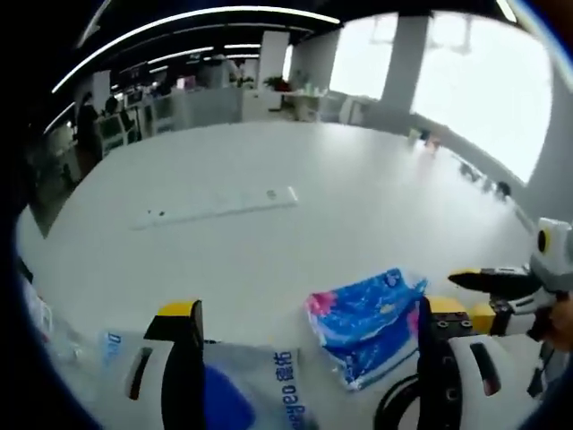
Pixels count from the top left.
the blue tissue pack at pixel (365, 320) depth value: 16 cm
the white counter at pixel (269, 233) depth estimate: 26 cm
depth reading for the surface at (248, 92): 218 cm
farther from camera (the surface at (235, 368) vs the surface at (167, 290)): the surface at (167, 290)
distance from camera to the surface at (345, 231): 28 cm
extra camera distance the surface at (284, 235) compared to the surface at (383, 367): 13 cm
